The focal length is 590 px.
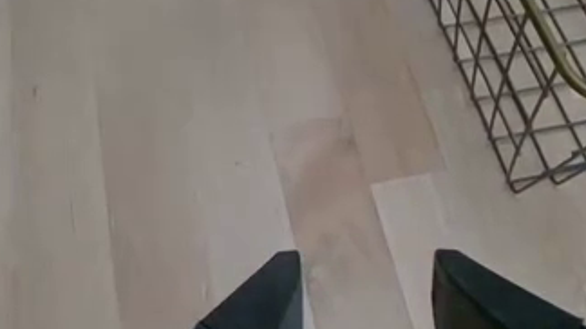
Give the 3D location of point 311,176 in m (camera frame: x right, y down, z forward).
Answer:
(0.011, 0.007, 0.326)

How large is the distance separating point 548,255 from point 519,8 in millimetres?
174

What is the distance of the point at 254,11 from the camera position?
380 millimetres

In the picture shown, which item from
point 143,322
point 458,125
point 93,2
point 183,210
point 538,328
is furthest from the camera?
point 93,2

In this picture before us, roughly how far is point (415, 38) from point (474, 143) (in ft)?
0.27

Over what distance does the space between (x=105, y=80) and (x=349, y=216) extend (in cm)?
16.5

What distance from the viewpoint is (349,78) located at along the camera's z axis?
35.8 centimetres

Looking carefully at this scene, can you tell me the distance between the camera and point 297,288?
0.09 metres

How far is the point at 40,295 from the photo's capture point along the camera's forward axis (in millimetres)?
289

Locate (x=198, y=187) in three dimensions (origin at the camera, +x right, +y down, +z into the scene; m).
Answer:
(-0.051, 0.012, 0.320)

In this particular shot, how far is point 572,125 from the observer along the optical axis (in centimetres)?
34.7

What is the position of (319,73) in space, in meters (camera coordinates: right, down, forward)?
(0.016, -0.055, 0.359)

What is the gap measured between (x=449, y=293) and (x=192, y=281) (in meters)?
0.22

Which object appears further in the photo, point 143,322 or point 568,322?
point 143,322

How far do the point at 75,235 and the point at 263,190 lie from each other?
0.329ft

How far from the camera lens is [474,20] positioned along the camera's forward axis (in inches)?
15.11

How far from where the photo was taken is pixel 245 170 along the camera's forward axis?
0.33 metres

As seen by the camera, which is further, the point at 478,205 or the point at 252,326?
the point at 478,205

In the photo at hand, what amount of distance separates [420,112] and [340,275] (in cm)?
11.2

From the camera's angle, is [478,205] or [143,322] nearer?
[143,322]

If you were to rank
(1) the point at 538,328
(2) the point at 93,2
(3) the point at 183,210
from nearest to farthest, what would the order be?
(1) the point at 538,328 < (3) the point at 183,210 < (2) the point at 93,2

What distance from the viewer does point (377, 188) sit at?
32.4 cm

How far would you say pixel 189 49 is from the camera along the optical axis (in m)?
0.36
